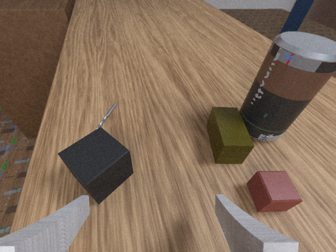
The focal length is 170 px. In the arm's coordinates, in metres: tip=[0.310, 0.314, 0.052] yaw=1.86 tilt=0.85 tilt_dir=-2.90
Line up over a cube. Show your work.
Cube: at (98, 163)
Going straight down, the gripper lands at: (152, 216)
Gap right in the image: about -0.049 m
Gap up in the image: about 0.029 m
Image right, in the arm's axes = (cos(yaw), sin(yaw)) = (cos(1.86), sin(1.86)) = (-0.285, 0.958)
Image up, in the arm's axes = (-sin(yaw), cos(yaw)) = (-0.958, -0.285)
Move = gap right * image right + gap up * image up = -0.049 * (-0.285, 0.958) + 0.029 * (-0.958, -0.285) = (-0.014, -0.055) m
Goal = tip + move = (0.310, 0.314) + (-0.014, -0.055) = (0.296, 0.259) m
Distance to move = sqrt((-0.014)^2 + (-0.055)^2) = 0.057 m
Lined up already (within 0.02 m)? 0.057 >= 0.02, so no
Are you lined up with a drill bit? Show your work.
Drill bit: at (107, 115)
Going straight down, the gripper lands at: (152, 216)
Gap right in the image: about -0.071 m
Gap up in the image: about 0.132 m
Image right, in the arm's axes = (cos(yaw), sin(yaw)) = (cos(1.86), sin(1.86)) = (-0.285, 0.958)
Image up, in the arm's axes = (-sin(yaw), cos(yaw)) = (-0.958, -0.285)
Move = gap right * image right + gap up * image up = -0.071 * (-0.285, 0.958) + 0.132 * (-0.958, -0.285) = (-0.106, -0.106) m
Goal = tip + move = (0.310, 0.314) + (-0.106, -0.106) = (0.204, 0.208) m
Distance to move = sqrt((-0.106)^2 + (-0.106)^2) = 0.150 m
Lined up (within 0.02 m)? 0.150 >= 0.02, so no
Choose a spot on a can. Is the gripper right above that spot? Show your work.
Can: at (287, 83)
Going straight down, the gripper lands at: (152, 216)
Gap right in the image: about 0.132 m
Gap up in the image: about 0.100 m
Image right, in the arm's axes = (cos(yaw), sin(yaw)) = (cos(1.86), sin(1.86)) = (-0.285, 0.958)
Image up, in the arm's axes = (-sin(yaw), cos(yaw)) = (-0.958, -0.285)
Move = gap right * image right + gap up * image up = 0.132 * (-0.285, 0.958) + 0.100 * (-0.958, -0.285) = (-0.133, 0.098) m
Goal = tip + move = (0.310, 0.314) + (-0.133, 0.098) = (0.177, 0.412) m
Distance to move = sqrt((-0.133)^2 + 0.098^2) = 0.165 m
Lined up (within 0.02 m)? 0.165 >= 0.02, so no
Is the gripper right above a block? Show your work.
Block: at (228, 136)
Going straight down, the gripper lands at: (152, 216)
Gap right in the image: about 0.081 m
Gap up in the image: about 0.073 m
Image right, in the arm's axes = (cos(yaw), sin(yaw)) = (cos(1.86), sin(1.86)) = (-0.285, 0.958)
Image up, in the arm's axes = (-sin(yaw), cos(yaw)) = (-0.958, -0.285)
Move = gap right * image right + gap up * image up = 0.081 * (-0.285, 0.958) + 0.073 * (-0.958, -0.285) = (-0.093, 0.057) m
Goal = tip + move = (0.310, 0.314) + (-0.093, 0.057) = (0.217, 0.371) m
Distance to move = sqrt((-0.093)^2 + 0.057^2) = 0.109 m
Lined up (within 0.02 m)? 0.109 >= 0.02, so no
